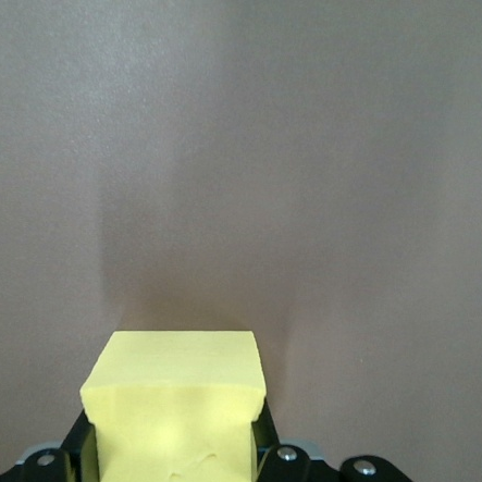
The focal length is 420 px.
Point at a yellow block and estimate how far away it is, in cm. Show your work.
Position in the image: (172, 399)
Opposite edges: (96, 427), (250, 427)
Apparent size = 250 − 96 = 154 px
True size ≈ 4.8 cm
Distance = focal length × true size ÷ apparent size = 420 × 4.8 ÷ 154 = 13.1 cm
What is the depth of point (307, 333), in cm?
18.9
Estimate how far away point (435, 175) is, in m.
0.180
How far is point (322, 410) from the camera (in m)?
0.194
